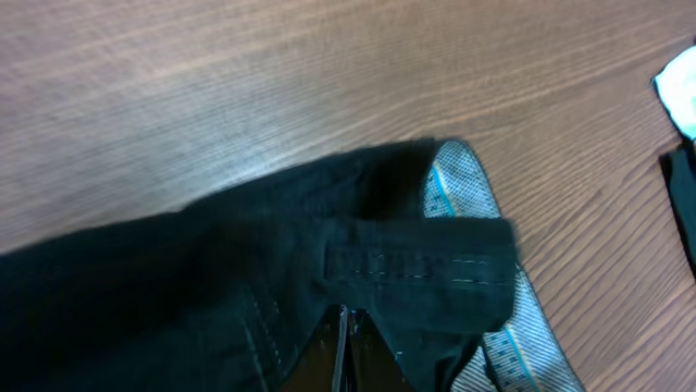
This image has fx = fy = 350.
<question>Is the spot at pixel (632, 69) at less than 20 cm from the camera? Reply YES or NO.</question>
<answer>NO</answer>
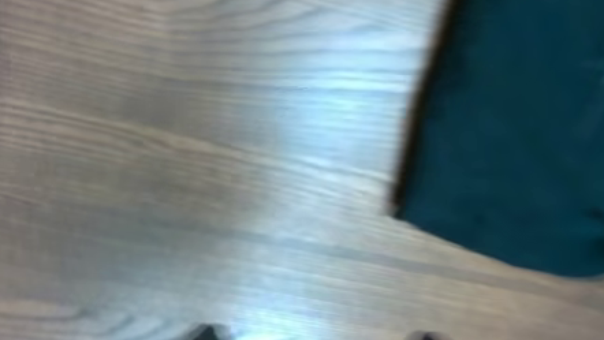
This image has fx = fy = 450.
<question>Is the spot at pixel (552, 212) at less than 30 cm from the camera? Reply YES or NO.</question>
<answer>NO</answer>
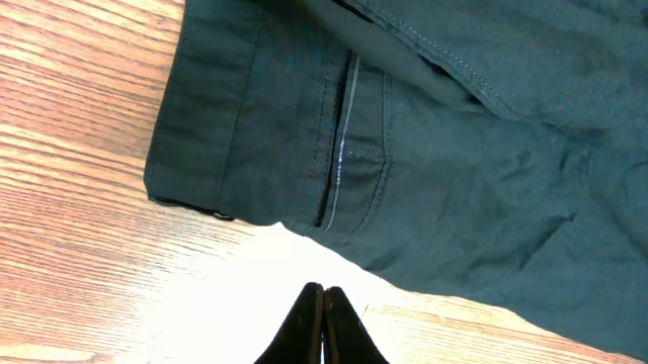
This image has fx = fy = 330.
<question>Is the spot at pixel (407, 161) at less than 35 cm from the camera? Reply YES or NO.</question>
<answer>YES</answer>
